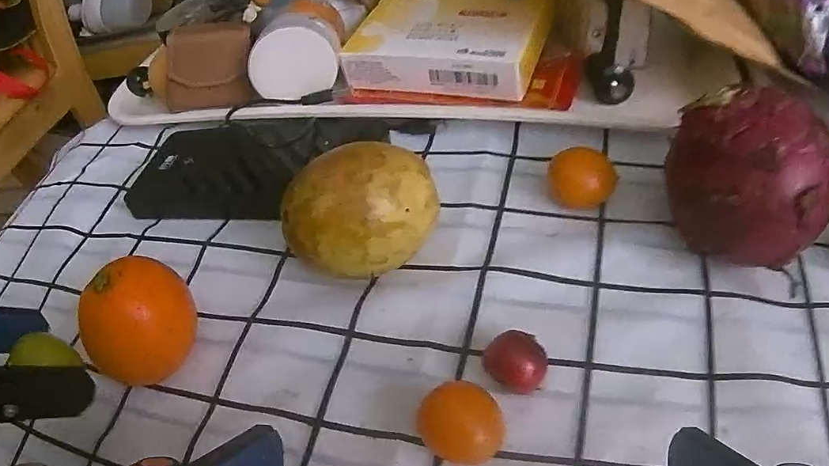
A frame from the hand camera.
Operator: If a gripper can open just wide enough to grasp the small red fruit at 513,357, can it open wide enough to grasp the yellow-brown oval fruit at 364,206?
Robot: No.
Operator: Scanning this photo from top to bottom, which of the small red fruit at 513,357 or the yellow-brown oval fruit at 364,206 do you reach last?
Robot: The small red fruit.
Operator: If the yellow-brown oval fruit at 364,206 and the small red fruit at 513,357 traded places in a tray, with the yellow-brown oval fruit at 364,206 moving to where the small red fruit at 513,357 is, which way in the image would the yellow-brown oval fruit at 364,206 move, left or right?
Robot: Right.
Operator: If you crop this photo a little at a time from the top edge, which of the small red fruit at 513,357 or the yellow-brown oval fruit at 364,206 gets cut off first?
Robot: The yellow-brown oval fruit.
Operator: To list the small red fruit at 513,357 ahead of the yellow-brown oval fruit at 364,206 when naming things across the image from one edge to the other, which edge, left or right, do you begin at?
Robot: Right.
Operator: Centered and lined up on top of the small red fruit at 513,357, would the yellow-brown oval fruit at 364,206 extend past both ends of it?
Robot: Yes.
